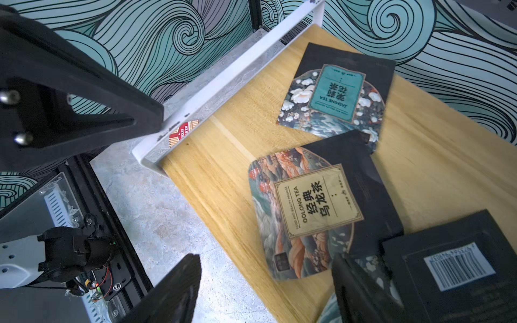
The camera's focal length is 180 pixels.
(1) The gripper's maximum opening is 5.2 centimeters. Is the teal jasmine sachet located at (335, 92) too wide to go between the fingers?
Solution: Yes.
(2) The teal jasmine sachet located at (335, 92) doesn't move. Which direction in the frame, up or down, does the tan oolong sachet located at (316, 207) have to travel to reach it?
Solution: Up.
